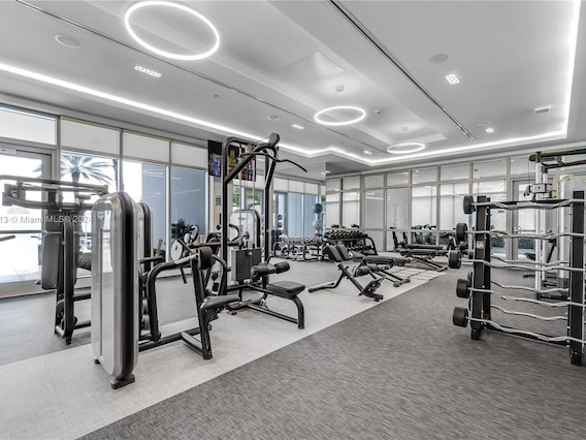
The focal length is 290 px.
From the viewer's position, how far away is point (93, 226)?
8.25 ft

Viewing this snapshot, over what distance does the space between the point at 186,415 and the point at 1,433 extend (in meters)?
1.06

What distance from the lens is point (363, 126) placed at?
7748 mm

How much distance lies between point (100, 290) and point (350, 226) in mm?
11372

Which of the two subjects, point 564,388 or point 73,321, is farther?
point 73,321

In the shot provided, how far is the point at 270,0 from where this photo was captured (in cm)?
291

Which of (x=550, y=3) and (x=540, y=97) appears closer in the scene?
(x=550, y=3)

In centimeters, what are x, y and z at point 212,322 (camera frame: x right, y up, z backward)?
(-102, -129, -362)

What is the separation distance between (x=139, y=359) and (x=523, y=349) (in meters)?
3.66

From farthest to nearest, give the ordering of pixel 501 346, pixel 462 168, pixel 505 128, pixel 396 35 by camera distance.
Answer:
1. pixel 462 168
2. pixel 505 128
3. pixel 396 35
4. pixel 501 346

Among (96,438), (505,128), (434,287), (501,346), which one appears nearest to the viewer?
(96,438)

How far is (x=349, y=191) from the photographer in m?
13.0

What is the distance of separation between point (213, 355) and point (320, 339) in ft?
3.65

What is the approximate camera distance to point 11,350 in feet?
9.19

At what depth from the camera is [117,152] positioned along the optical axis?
624cm

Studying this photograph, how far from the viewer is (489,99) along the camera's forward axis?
18.3 ft

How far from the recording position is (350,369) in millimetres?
2467

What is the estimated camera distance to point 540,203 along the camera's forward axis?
2946 mm

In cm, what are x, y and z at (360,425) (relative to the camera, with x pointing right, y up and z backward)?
(42, -128, -180)

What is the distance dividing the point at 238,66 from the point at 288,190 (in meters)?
8.66

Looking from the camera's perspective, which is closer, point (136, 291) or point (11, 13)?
point (136, 291)

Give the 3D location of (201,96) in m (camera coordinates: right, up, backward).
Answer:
(-1.73, 2.33, -5.44)

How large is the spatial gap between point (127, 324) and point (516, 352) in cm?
344
